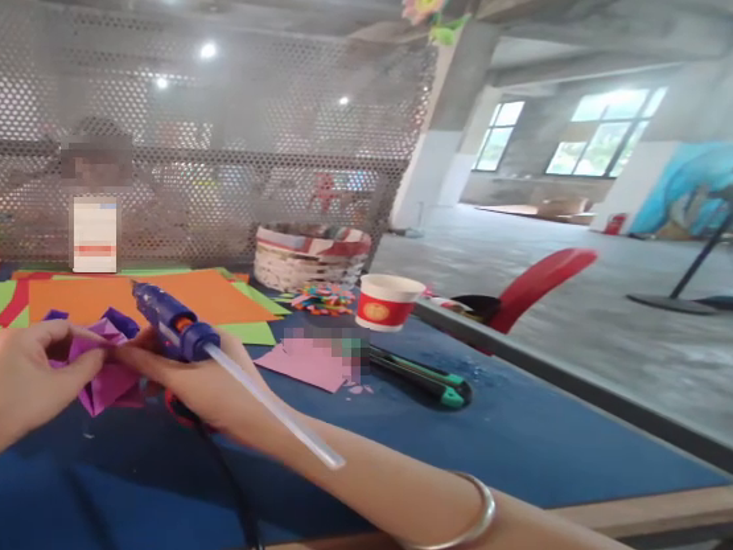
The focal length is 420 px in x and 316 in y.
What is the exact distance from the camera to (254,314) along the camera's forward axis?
21.23 inches

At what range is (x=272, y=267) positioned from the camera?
680mm

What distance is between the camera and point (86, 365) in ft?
0.74

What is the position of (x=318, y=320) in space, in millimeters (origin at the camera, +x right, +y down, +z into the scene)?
(-57, 79, 588)

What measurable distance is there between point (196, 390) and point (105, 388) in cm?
6.4

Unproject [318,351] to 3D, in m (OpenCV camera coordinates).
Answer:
(-0.048, 0.110, 0.482)

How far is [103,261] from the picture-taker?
571 millimetres

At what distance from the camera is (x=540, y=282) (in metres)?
1.42

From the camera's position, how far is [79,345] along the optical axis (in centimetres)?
24.2

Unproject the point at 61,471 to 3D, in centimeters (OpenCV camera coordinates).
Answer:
(-17.7, 16.8, 21.5)

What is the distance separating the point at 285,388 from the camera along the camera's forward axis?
39.2cm

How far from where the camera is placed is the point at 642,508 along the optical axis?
1.214 ft

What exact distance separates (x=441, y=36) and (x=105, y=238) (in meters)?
0.66

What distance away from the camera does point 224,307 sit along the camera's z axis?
537 millimetres
